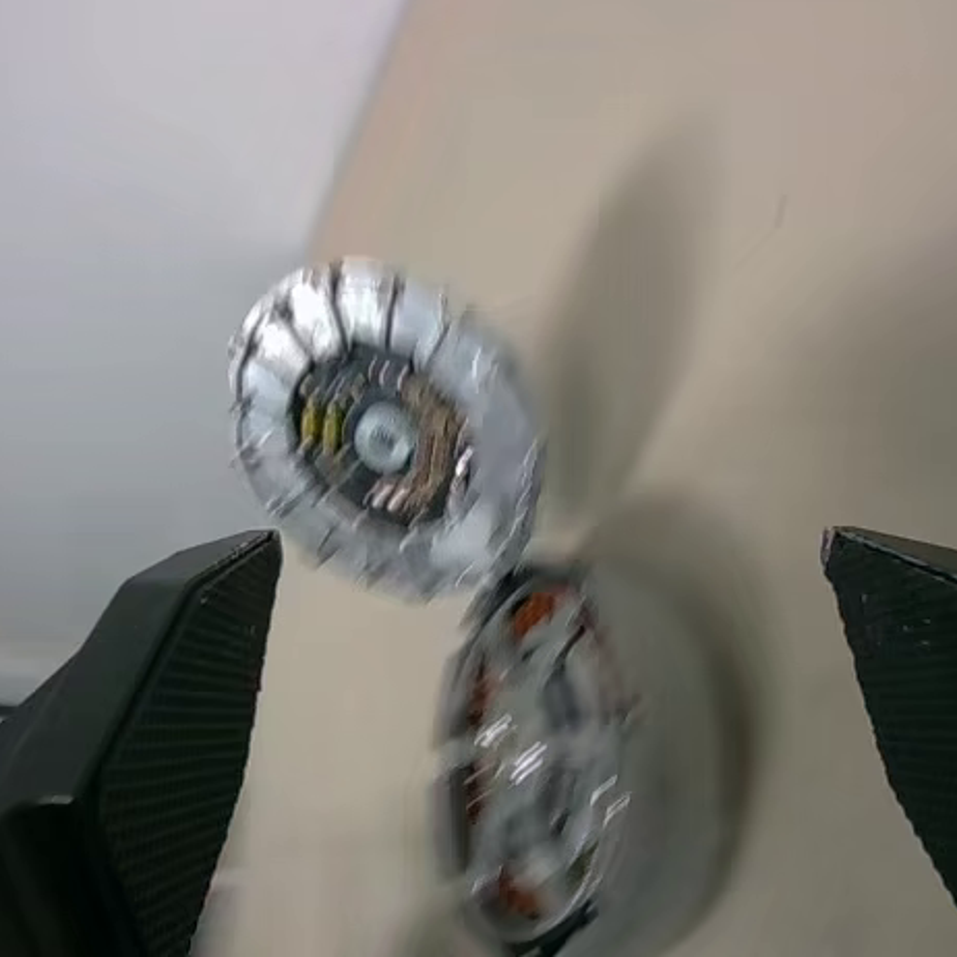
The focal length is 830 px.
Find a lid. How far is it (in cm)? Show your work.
Position in the image: (380, 417)
Edges: (339, 262), (427, 597)
Size in pixels = √((427 − 339)² + (597 − 262)²) = 346 px
Physical size ≈ 9.5 cm
Distance = focal length × physical size / size in pixels = 830 × 9.5 / 346 = 22.8 cm
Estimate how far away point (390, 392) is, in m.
0.213
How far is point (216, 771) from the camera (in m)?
0.078
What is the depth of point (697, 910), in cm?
16.2
